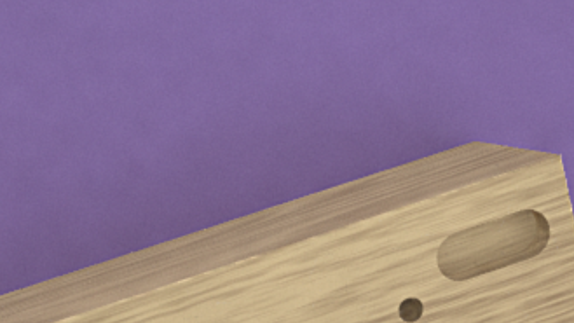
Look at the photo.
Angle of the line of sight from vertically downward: 9 degrees
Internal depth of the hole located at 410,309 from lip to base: 1 cm
